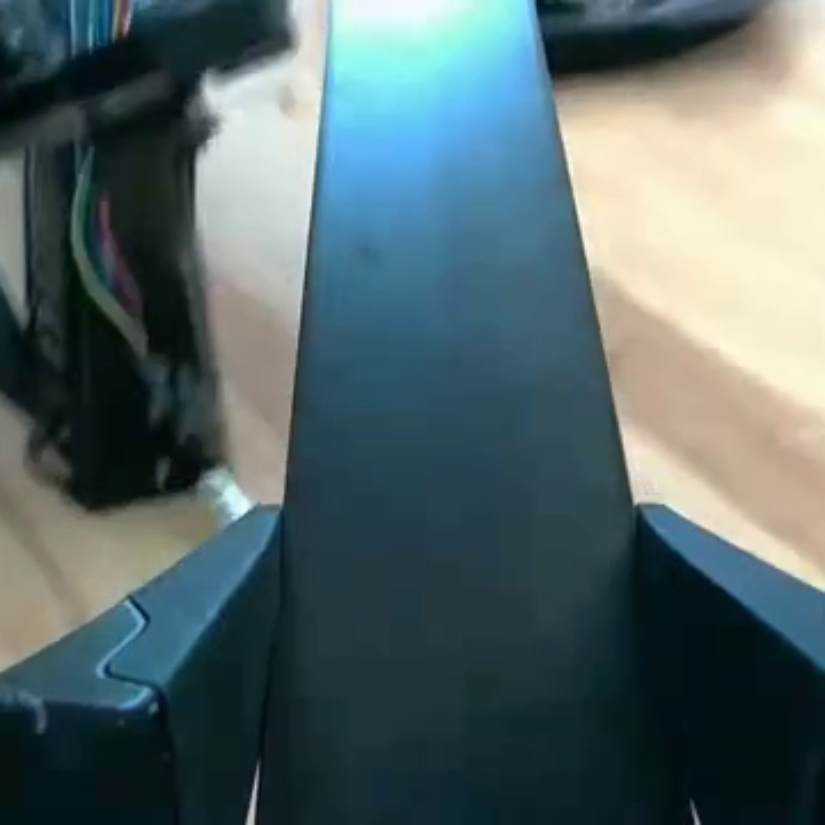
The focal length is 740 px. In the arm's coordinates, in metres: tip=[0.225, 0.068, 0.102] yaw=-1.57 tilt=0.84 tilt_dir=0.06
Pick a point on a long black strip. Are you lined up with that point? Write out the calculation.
Long black strip: pixel (452, 711)
Going straight down, the gripper lands at: (460, 540)
Error right in the image ~ -0.002 m
Error up in the image ~ -0.025 m
Image right, in the arm's axes = (cos(yaw), sin(yaw)) = (cos(-1.57), sin(-1.57)) = (0.001, -1.000)
Image up, in the arm's axes = (-sin(yaw), cos(yaw)) = (1.000, 0.001)
Move = error right * image right + error up * image up = -0.002 * (0.001, -1.000) + (-0.025) * (1.000, 0.001) = (-0.025, 0.002) m
Target = tip + move = (0.225, 0.068) + (-0.025, 0.002) = (0.200, 0.070) m
Distance to move = sqrt((-0.025)**2 + 0.002**2) = 0.025 m
Lined up (within 0.02 m)? 0.025 >= 0.02, so no
